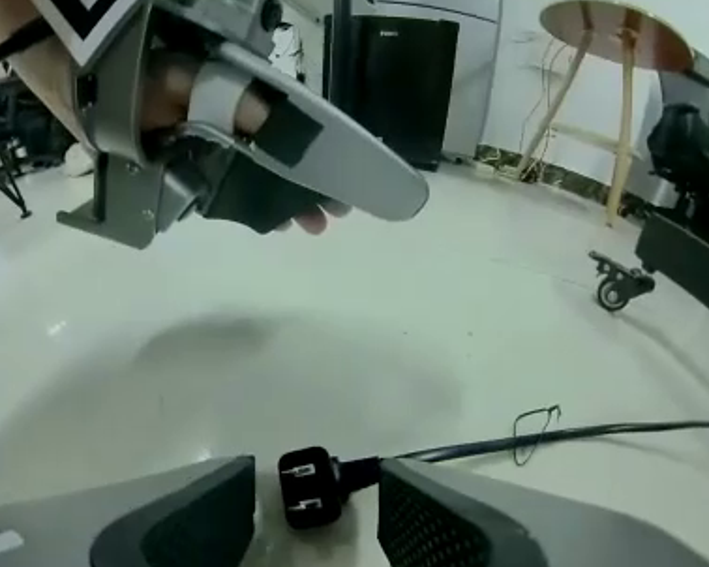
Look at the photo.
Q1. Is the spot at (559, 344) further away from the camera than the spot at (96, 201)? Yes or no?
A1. Yes

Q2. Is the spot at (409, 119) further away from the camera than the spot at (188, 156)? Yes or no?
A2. Yes

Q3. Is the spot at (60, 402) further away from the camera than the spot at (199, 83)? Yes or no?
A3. Yes

